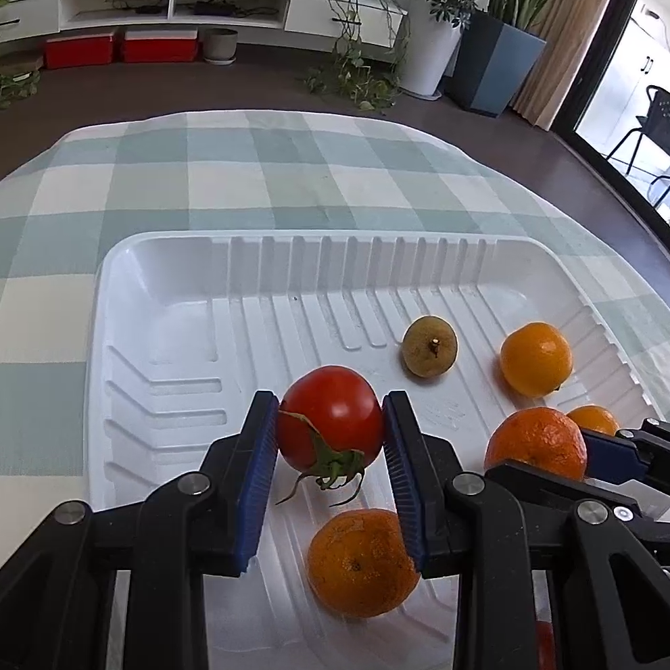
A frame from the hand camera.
The red tomato located at [341, 403], when compared with the white tray located at [201, 321] in the photo, sits on the right.
Measured along the camera's axes, the move that sends the white tray located at [201, 321] to where the small brown fruit located at [431, 345] is comes to 4 inches right, 0 inches down and 0 inches back.
Along the camera's depth axis, the white tray located at [201, 321] relative to the red tomato located at [341, 403] is farther.
